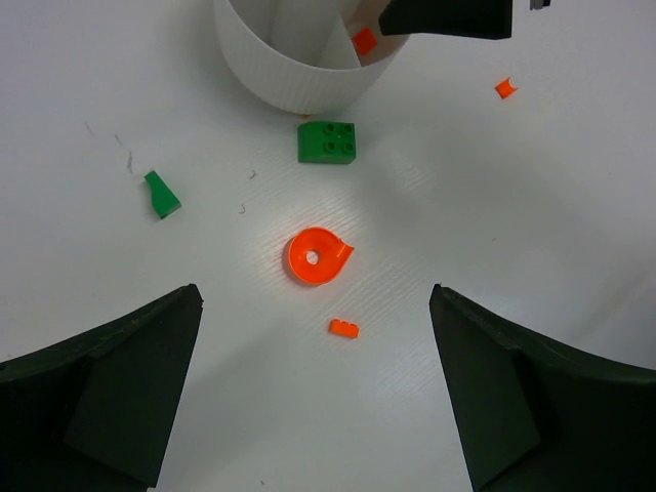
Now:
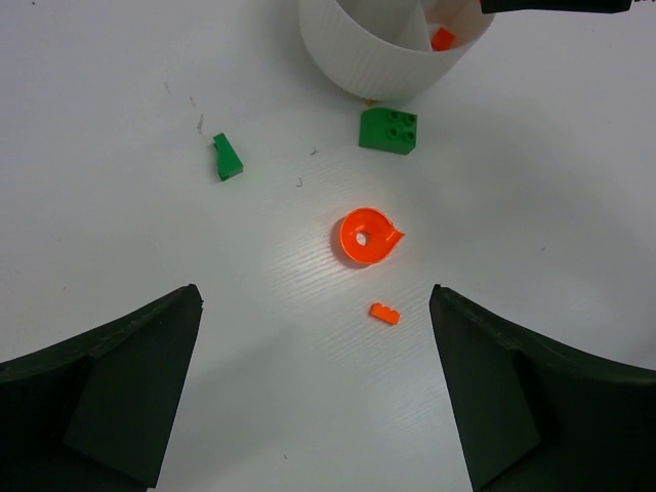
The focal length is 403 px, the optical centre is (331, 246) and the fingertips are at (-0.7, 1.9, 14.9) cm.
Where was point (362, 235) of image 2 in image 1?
[312, 254]
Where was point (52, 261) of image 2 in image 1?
out of view
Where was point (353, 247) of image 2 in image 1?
[304, 269]
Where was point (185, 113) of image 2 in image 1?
[111, 152]
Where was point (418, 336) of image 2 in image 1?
[380, 346]
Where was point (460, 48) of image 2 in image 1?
[385, 59]
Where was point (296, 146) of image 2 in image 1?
[234, 171]
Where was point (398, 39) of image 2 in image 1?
[324, 52]
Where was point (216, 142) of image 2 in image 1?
[148, 181]
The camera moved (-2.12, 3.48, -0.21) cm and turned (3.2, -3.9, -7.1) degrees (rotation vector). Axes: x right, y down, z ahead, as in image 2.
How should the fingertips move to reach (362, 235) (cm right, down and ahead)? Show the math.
In image 1: (312, 254)
Lens distortion: small
With the camera's turn undone = (312, 254) rotated by (-3.2, 3.9, 7.1) degrees = (337, 276)
Disparity in y = 276 − 235 = 41 px
Pixels from centre = 276 − 246 = 30 px
Depth = (focal length × move down − pixels from centre × move ahead) / disparity = (403 × 3.48 − 30 × (-0.21)) / 41 = (1402.44 − (-6.3)) / 41 = 1408.74 / 41 = 34.4 cm
Right of the camera = (x − centre x) × depth / focal length = (362 − 331) × 34.4 / 403 = 2.6 cm
Down from the camera = (y − centre y) × depth / focal length = (235 − 246) × 34.4 / 403 = -0.9 cm
Offset = (right, down, depth) − fingertips = (2.6, -0.9, 34.4) − (-0.7, 1.9, 14.9) = (3.3, -2.8, 19.5) cm
Between the fingers? no
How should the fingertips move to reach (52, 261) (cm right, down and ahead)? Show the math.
In image 1: out of view, so can't triangulate
Depth ≈ 29.1 cm
Right of the camera ≈ -20.4 cm
Down from the camera ≈ 1.1 cm
Offset = (right, down, depth) − fingertips = (-20.4, 1.1, 29.1) − (-0.7, 1.9, 14.9) = (-19.7, -0.8, 14.2) cm
Between the fingers? no
